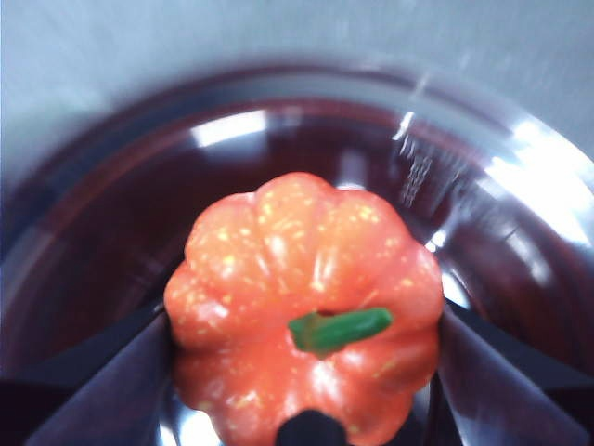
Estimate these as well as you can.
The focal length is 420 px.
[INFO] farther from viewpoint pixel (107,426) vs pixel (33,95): pixel (33,95)
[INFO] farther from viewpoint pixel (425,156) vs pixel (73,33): pixel (73,33)
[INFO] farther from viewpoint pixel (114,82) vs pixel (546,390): pixel (114,82)
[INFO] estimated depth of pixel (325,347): 9.8 cm
